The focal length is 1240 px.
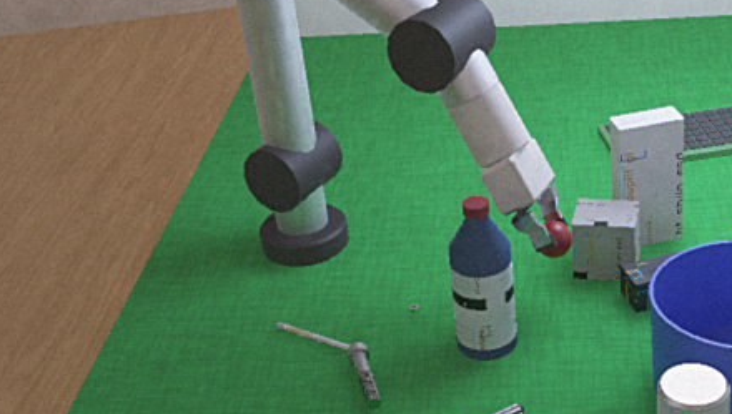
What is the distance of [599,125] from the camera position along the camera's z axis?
184.4 centimetres

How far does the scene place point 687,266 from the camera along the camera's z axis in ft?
4.407

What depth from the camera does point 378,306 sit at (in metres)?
1.518

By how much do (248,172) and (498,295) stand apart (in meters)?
0.400

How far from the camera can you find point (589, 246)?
149.0 cm

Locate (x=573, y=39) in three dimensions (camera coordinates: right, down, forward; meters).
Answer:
(0.369, -0.300, 2.182)

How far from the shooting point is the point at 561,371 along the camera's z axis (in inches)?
53.71

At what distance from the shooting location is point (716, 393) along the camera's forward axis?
1113 millimetres

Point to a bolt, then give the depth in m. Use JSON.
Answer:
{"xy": [363, 373], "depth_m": 1.373}

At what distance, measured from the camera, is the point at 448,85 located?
136.1cm

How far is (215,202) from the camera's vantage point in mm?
1801

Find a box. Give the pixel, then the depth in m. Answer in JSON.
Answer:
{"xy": [649, 170], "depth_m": 1.514}

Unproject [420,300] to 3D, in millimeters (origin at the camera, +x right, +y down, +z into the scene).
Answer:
(66, 114, 1520)

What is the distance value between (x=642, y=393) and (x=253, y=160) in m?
0.570
